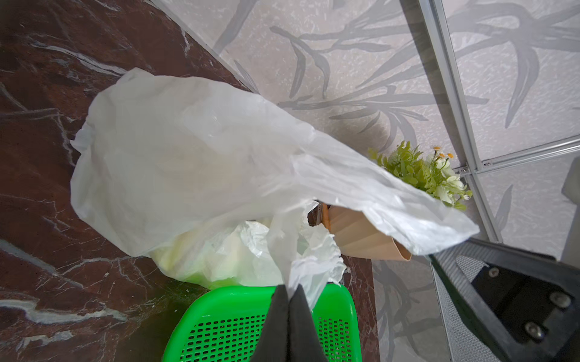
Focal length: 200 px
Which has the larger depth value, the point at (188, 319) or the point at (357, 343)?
the point at (357, 343)
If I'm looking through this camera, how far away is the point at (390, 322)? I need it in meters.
0.718m
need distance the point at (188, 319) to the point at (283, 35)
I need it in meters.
0.512m
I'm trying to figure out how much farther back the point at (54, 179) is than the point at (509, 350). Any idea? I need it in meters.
0.121m
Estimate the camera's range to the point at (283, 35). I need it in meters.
0.454m
